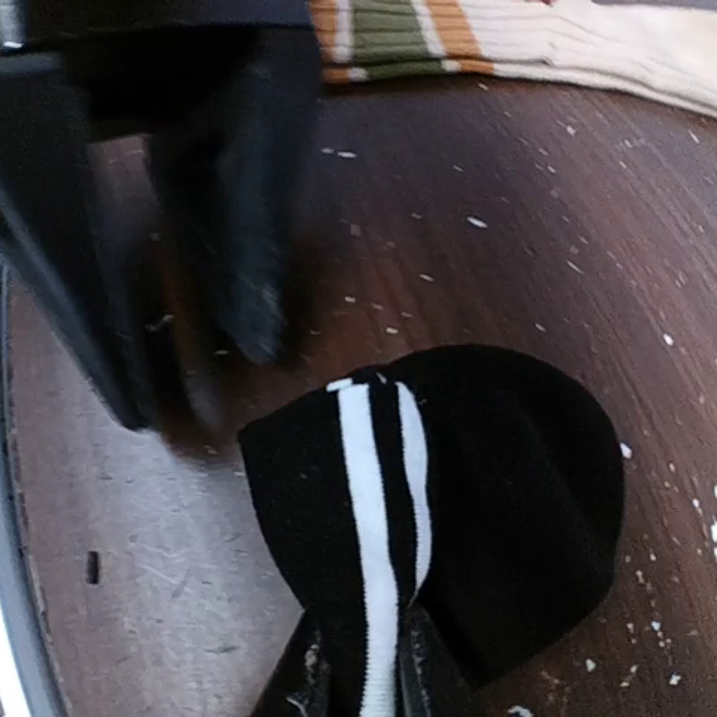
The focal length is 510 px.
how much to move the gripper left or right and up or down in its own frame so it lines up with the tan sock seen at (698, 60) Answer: Go 17.8 cm right and 15.2 cm up.
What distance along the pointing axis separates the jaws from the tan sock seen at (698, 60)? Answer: 17.7 cm from the fingertips.
